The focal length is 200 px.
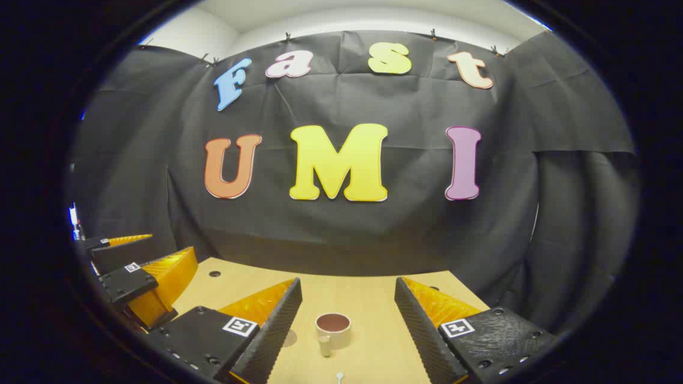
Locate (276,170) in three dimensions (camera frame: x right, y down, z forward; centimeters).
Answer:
(-24.8, -9.2, 69.5)

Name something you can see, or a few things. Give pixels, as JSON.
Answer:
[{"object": "cup", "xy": [332, 329]}]

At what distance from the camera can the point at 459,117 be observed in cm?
62.5

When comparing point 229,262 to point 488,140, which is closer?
point 488,140

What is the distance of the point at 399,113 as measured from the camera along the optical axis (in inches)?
26.23

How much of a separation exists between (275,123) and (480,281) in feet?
3.925

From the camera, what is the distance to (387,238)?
0.663 metres

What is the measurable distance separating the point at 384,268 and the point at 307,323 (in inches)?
15.71

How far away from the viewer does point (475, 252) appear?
62.4 cm

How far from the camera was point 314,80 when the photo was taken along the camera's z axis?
708 mm

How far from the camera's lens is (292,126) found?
70.4 centimetres

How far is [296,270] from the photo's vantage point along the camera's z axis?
710 millimetres

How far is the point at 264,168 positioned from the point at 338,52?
0.729 m

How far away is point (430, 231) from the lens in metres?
0.646

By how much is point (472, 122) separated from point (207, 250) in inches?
53.81

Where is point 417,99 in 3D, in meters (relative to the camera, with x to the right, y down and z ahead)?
(0.306, -0.435, 0.661)
